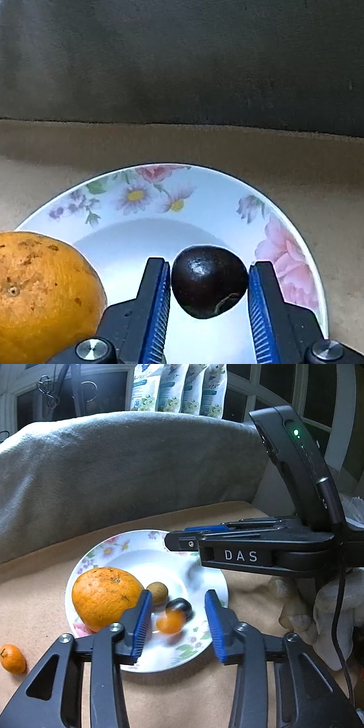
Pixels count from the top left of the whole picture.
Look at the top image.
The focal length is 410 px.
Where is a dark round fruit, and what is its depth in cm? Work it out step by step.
Location: (209, 291)
Edge pixels: (210, 245), (210, 318)
Apparent span = 318 - 245 = 73 px
Real span ≈ 2.2 cm
Depth = focal length · real span / apparent span = 410 · 2.2 / 73 = 12.4 cm
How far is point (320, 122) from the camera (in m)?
0.208
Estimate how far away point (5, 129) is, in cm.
32.8
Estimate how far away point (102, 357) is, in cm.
7.6
